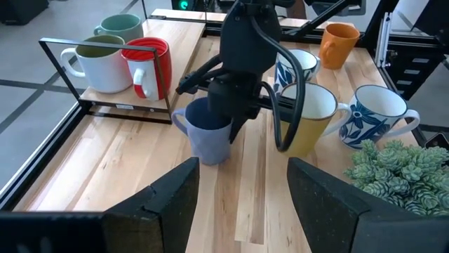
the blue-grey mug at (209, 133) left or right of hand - Left.
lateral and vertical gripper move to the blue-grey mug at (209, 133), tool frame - Left 4cm, then down 7cm.
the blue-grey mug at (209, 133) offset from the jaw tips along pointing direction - 23cm.
